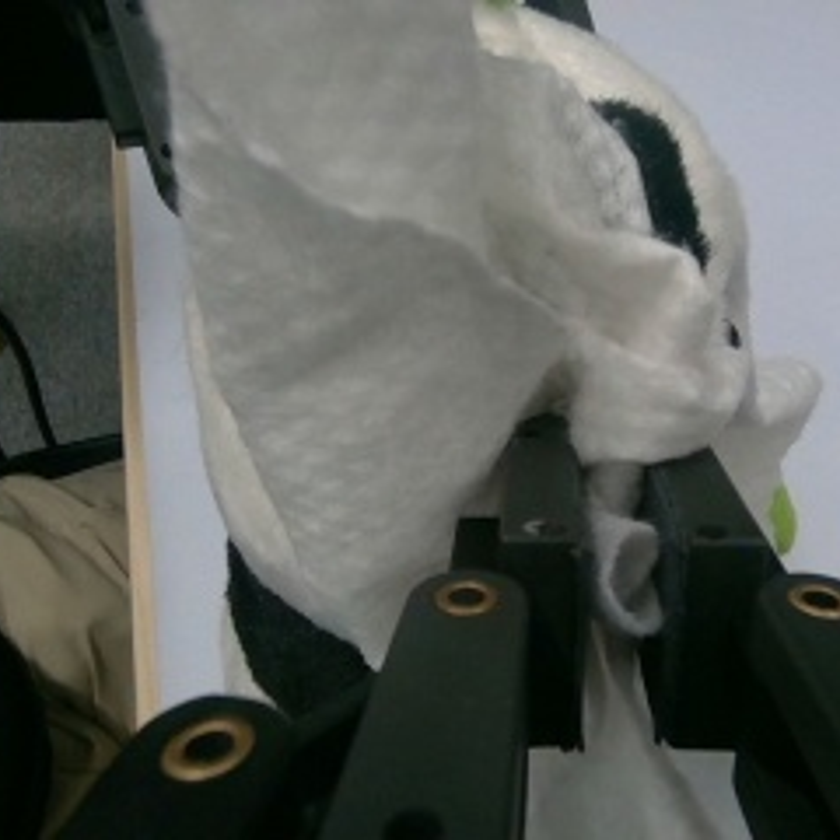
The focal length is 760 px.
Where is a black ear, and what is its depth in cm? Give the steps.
Location: (642, 131)
Edges: (626, 104), (706, 268)
Size in pixels = √((706 - 626)² + (268 - 104)²) = 182 px
Actual size ≈ 2.5 cm
Distance from the camera = focal length · actual size / size in pixels = 760 · 2.5 / 182 = 10.4 cm
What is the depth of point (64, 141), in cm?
146.0
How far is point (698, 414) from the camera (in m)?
0.093
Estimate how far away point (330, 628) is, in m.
0.115
